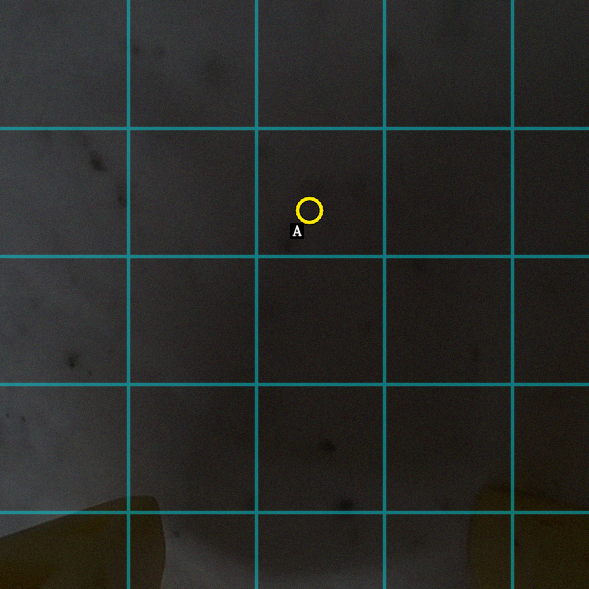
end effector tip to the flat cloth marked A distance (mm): 49
